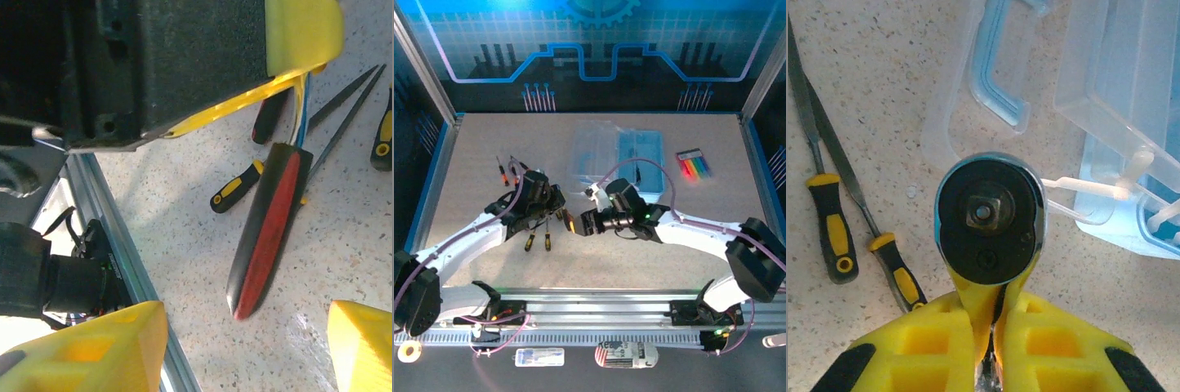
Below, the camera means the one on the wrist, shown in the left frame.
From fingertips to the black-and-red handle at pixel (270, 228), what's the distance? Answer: I estimate 31 mm.
